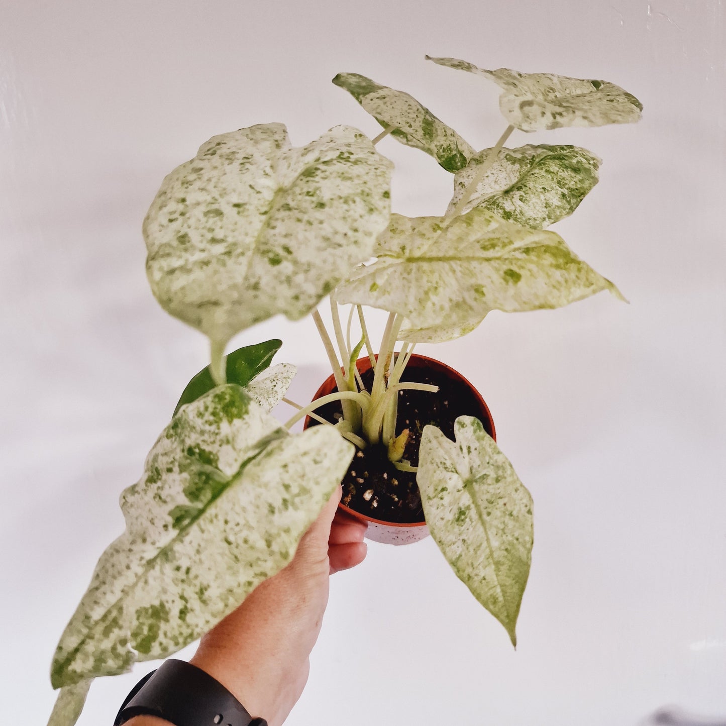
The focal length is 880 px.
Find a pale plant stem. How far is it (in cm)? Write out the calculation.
Location: (337, 371)
Opposite edges: (315, 310), (355, 427)
Apparent span = √((355 − 315)² + (427 − 310)²) = 124 px
Real span ≈ 6.4 cm
Depth = focal length × real span ÷ apparent span = 880 × 6.4 ÷ 124 = 45.4 cm
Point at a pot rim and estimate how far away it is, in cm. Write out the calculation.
Location: (422, 360)
Opposite edges: (351, 515), (437, 360)
Apparent span = √((437 − 351)² + (515 − 360)²) = 177 px
Real span ≈ 10.4 cm
Depth = focal length × real span ÷ apparent span = 880 × 10.4 ÷ 177 = 51.7 cm
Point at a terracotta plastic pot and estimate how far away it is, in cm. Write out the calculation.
Location: (437, 374)
Opposite edges: (382, 541), (432, 359)
Apparent span = √((432 − 382)² + (541 − 359)²) = 189 px
Real span ≈ 10.6 cm
Depth = focal length × real span ÷ apparent span = 880 × 10.6 ÷ 189 = 49.4 cm
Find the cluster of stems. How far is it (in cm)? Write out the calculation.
Location: (352, 389)
Opposite edges: (350, 306), (400, 468)
Apparent span = √((400 − 350)² + (468 − 306)²) = 170 px
Real span ≈ 8.8 cm
Depth = focal length × real span ÷ apparent span = 880 × 8.8 ÷ 170 = 45.6 cm
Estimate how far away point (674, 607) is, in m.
0.524
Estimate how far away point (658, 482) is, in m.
0.543
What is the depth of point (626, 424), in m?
0.551
